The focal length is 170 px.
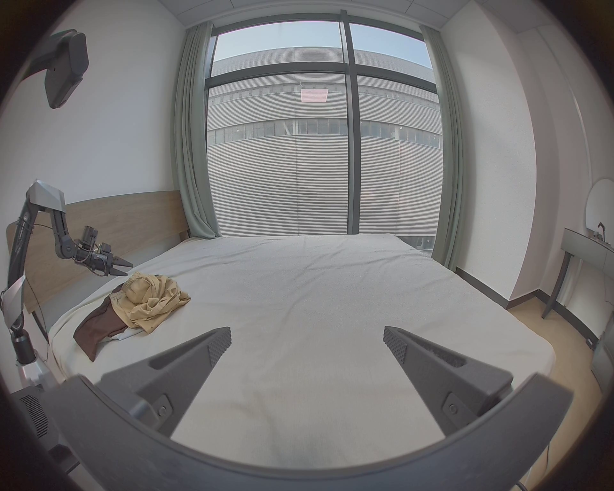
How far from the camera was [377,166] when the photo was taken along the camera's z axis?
52.22 inches

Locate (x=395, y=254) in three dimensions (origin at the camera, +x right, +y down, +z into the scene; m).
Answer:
(0.557, 0.053, 0.959)

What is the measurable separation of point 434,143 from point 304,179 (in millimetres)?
1380

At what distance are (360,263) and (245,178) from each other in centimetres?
124.5

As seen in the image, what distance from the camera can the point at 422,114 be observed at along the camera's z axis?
1.147m

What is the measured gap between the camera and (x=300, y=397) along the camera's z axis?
0.839ft

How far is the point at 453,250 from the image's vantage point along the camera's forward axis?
1.330 m

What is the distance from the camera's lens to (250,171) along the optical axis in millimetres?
1401

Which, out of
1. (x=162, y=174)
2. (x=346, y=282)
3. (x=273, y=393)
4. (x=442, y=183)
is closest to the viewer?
(x=273, y=393)

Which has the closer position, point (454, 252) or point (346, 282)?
point (346, 282)

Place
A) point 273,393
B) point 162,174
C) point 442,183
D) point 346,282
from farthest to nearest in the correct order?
point 442,183
point 162,174
point 346,282
point 273,393

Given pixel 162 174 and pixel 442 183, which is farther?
pixel 442 183

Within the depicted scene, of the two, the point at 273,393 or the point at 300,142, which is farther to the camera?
the point at 300,142

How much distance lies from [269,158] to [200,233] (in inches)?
36.74

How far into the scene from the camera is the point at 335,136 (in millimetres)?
1342

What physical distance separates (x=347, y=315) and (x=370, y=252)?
0.634 meters

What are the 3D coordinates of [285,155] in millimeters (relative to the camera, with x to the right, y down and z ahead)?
(-187, -814, 1378)

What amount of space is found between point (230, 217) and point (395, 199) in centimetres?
158.8

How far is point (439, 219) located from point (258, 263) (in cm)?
166.8

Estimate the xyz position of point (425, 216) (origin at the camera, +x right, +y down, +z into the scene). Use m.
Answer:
(1.205, -0.297, 1.441)

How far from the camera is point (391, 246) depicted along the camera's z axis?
1.118 m

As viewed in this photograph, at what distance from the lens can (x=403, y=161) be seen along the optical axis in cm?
130.0

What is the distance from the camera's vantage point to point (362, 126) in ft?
4.019
